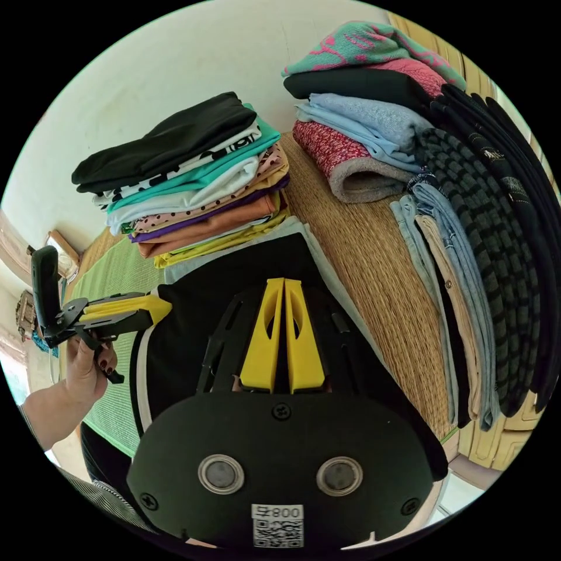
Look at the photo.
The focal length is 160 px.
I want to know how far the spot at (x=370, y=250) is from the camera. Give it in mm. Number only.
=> 236
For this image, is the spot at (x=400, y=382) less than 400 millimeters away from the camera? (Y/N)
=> Y.
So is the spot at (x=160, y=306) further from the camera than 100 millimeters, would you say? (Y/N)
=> Y.
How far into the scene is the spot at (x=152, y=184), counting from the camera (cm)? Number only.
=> 14.9
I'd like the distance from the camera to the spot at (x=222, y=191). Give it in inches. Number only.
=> 7.3
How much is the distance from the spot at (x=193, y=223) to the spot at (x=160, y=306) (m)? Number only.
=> 0.138
